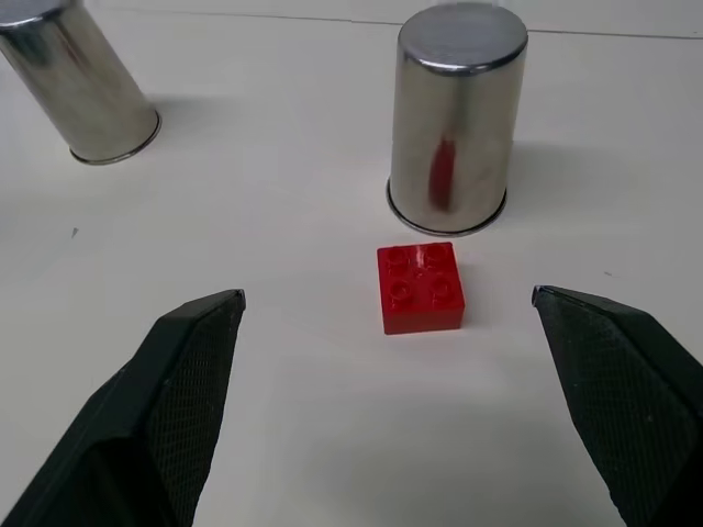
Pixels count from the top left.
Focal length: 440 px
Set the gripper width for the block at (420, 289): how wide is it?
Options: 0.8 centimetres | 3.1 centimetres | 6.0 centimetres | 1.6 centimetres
3.1 centimetres
